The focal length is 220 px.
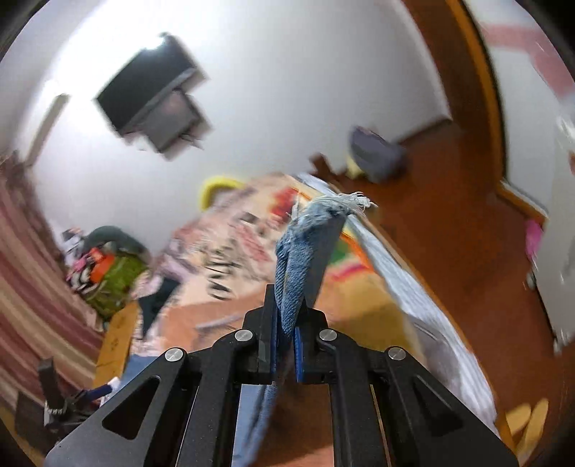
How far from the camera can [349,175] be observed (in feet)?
5.300

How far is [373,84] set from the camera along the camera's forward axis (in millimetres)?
1316

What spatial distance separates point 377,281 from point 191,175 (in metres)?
1.540

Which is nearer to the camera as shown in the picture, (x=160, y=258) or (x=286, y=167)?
(x=160, y=258)

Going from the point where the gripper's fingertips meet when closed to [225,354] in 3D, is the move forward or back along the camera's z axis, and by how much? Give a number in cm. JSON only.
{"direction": "back", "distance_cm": 6.0}

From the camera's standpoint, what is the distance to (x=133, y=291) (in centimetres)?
109.3

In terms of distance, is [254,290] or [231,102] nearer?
[254,290]

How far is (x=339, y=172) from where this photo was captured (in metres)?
1.694

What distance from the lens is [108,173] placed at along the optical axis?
133.8 cm

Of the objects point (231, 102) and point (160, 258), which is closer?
point (160, 258)

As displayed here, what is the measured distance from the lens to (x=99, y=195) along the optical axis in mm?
1407

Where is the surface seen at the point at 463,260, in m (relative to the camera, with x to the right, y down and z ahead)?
(0.806, 0.100, 0.735)

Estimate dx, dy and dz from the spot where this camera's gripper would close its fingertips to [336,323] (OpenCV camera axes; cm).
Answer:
(7.3, 7.8, 15.0)

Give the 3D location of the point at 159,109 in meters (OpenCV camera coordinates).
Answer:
(-0.824, -0.873, 1.143)

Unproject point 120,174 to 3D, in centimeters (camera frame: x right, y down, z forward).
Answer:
(-127.6, -50.9, 137.2)

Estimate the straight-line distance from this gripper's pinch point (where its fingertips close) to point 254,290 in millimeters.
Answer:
379

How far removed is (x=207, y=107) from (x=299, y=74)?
2.229ft

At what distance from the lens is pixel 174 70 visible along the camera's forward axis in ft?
3.353

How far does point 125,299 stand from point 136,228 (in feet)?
2.038

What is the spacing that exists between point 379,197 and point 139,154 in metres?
1.746

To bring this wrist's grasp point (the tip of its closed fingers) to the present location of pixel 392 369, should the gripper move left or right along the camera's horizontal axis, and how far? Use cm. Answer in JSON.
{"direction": "right", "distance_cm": 3.6}

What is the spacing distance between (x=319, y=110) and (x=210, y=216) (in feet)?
3.765

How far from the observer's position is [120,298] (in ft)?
4.760

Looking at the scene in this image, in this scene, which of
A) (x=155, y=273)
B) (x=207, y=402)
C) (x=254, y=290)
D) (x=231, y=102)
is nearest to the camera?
(x=207, y=402)

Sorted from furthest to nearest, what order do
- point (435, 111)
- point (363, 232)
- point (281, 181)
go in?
1. point (435, 111)
2. point (281, 181)
3. point (363, 232)

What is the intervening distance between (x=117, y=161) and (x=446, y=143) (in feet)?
8.660

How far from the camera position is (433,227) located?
949mm
